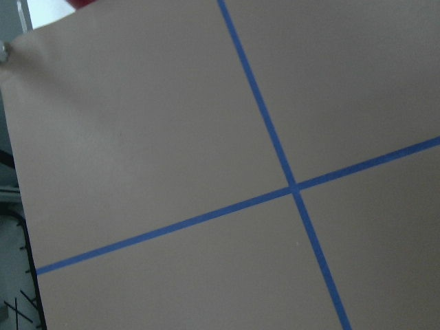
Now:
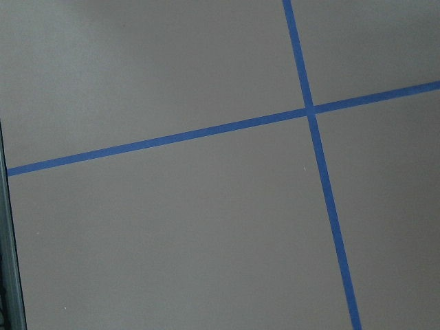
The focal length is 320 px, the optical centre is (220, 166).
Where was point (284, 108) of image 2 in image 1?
[270, 189]
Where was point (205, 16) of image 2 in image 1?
[190, 114]
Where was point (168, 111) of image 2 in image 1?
[168, 202]
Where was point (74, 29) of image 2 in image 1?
[81, 140]
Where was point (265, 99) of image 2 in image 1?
[252, 182]
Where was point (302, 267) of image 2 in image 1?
out of view
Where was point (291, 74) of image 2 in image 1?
[272, 156]
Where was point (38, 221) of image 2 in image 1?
[66, 315]
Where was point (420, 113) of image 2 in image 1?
[398, 178]
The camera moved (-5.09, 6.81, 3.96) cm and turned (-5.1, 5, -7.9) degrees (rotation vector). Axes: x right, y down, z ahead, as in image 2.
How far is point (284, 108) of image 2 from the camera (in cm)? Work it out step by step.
Match in image 1: (270, 189)
Lens distortion: small
Without the rotation = (270, 189) rotated by (5.1, -5, 7.9) degrees = (240, 165)
Disparity in y = 165 - 108 = 57 px
Pixels from centre = 165 - 166 = -1 px
Depth = (focal length * move down - pixels from centre * move ahead) / disparity = (320 * 6.81 - (-1) * 3.96) / 57 = (2179.2 - (-3.96)) / 57 = 2183.16 / 57 = 38.3 cm
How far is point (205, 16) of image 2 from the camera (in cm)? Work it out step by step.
Match in image 1: (190, 114)
Lens distortion: small
Without the rotation = (190, 114) rotated by (5.1, -5, 7.9) degrees = (170, 78)
Disparity in y = 78 - 16 = 62 px
Pixels from centre = 78 - 166 = -88 px
Depth = (focal length * move down - pixels from centre * move ahead) / disparity = (320 * 6.81 - (-88) * 3.96) / 62 = (2179.2 - (-348.48)) / 62 = 2527.68 / 62 = 40.8 cm
